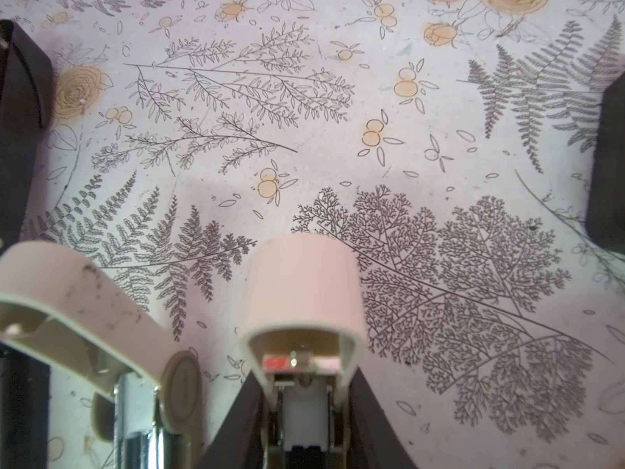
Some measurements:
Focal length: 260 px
From this vantage point, how far off is pixel (584,153) in centimetres?
Answer: ~13.0 cm
Which sits in front relative to the camera, pixel (425,126) or pixel (57,363)?
Answer: pixel (57,363)
How far apart, point to point, are pixel (130,391) and pixel (57,363) in centimetres?
Answer: ~2.6 cm
Depth reading at pixel (351,29) in centimetres?
Answer: ~16.5 cm
Which object lies further away from the lens, pixel (487,133) or pixel (130,391)?
Answer: pixel (487,133)
Find the distance between pixel (110,209) and the camera. Report lengths in centimetres.
Answer: ~14.1 cm
